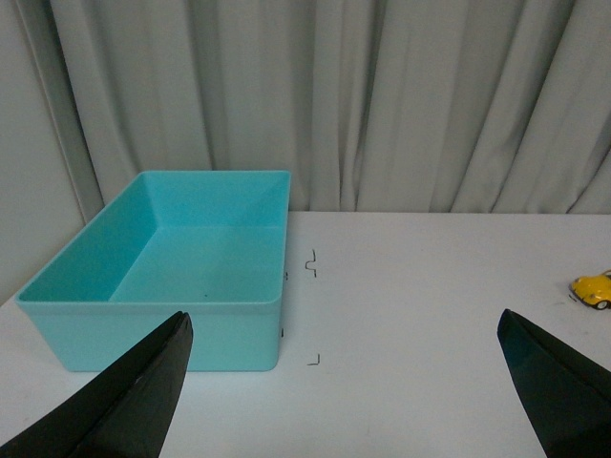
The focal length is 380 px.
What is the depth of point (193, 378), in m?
0.39
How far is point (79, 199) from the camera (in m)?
0.60
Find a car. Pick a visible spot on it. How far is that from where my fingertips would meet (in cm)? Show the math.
Where the fingertips would meet: pixel (338, 314), depth ≈ 10.2 cm
Car: pixel (594, 289), depth ≈ 47.0 cm
Ahead = object depth - fingertip depth = 47.0 - 10.2 = 36.8 cm
Right of the fingertips ≈ 35.1 cm
Down from the fingertips ≈ 4.7 cm
Straight-line distance = √(ahead² + right² + down²) = √(36.8² + 35.1² + 4.7²) = 51.1 cm
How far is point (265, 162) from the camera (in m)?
0.61
